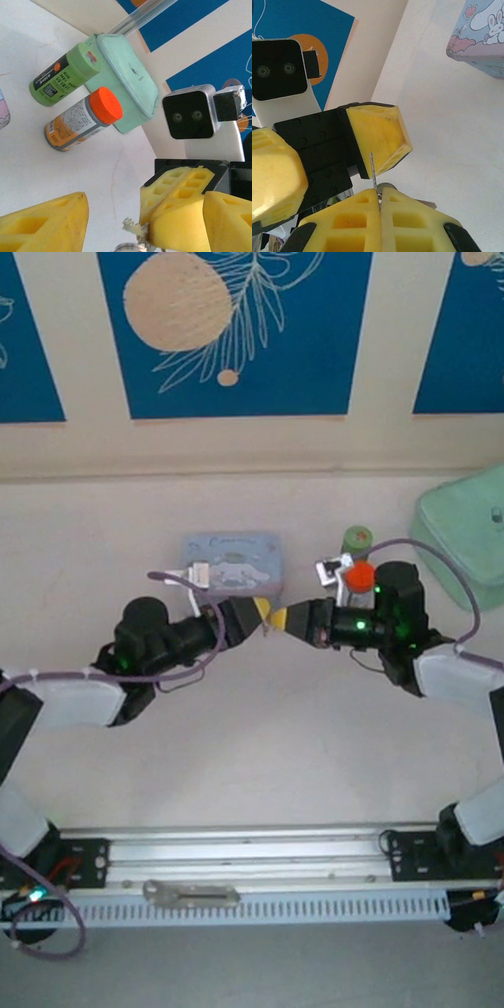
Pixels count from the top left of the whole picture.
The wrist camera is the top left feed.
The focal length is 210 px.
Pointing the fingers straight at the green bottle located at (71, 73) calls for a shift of 10.6 centimetres to the left and 0.6 centimetres up.
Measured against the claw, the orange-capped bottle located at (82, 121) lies left.
